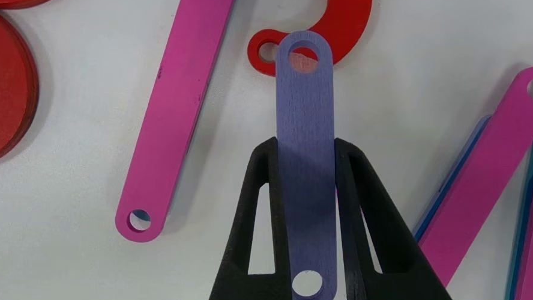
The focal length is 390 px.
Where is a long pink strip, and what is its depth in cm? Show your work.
Position in the image: (520, 115)
Endpoints: (467, 160), (507, 183)
Size in the image = sqrt((507 - 467)**2 + (183 - 160)**2) = 46 px
Physical size ~ 2.0 cm
Depth = focal length * physical size / size in the image = 390 * 2.0 / 46 = 17.0 cm
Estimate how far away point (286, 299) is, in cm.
7.5
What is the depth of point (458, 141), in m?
0.176
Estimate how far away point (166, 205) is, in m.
0.161
